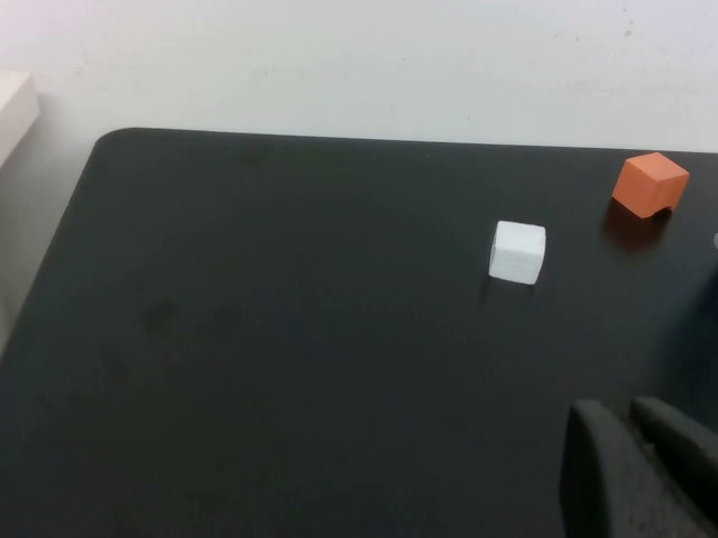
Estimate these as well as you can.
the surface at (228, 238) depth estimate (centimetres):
48.6
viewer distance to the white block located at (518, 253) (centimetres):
46.3
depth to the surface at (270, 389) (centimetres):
38.0
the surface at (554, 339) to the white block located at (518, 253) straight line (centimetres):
6.5
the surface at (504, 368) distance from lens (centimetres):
40.8
